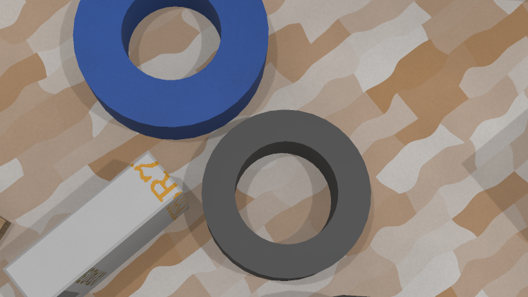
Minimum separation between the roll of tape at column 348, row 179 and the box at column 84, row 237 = 5 millimeters
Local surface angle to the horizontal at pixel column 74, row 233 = 0 degrees
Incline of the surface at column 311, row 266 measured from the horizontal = 0 degrees
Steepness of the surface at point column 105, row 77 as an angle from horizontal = 0 degrees
